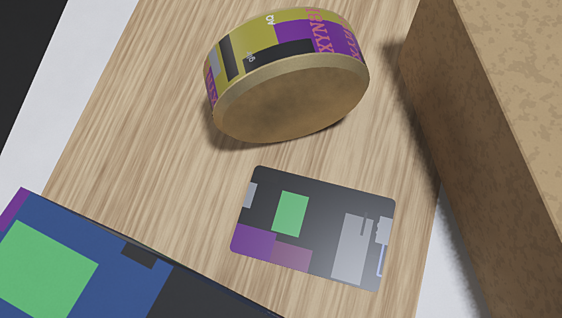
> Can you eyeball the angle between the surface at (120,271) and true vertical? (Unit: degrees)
90
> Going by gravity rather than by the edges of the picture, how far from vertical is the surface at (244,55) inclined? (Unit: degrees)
64
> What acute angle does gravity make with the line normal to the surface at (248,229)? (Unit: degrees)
0
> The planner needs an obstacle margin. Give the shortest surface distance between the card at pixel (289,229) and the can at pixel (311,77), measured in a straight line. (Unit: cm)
1.4
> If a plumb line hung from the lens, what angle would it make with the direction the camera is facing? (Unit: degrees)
20
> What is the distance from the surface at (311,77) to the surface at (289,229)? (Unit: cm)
9.2
